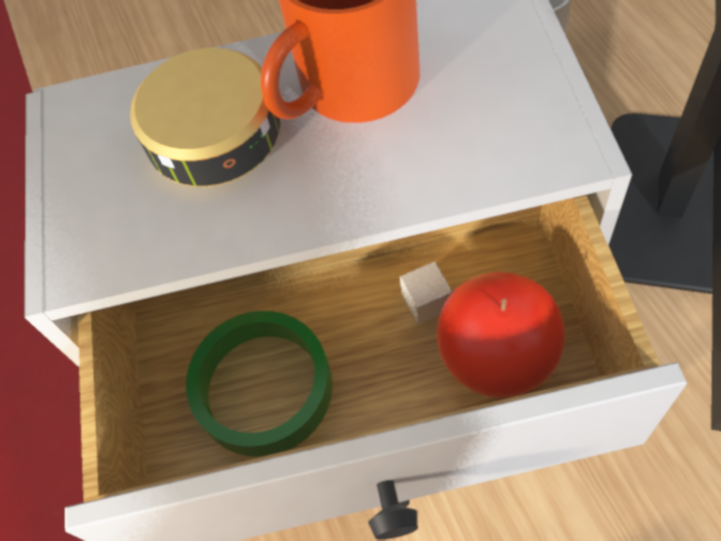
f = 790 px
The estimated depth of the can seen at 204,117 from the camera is 45.3 centimeters.
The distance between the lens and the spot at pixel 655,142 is 88.4 centimeters.
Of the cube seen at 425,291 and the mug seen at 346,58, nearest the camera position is the mug.
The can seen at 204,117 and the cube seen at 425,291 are 18.2 centimeters apart.
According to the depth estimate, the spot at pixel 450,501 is 72.7 centimeters from the camera.
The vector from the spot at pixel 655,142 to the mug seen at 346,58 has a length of 56.1 centimeters.
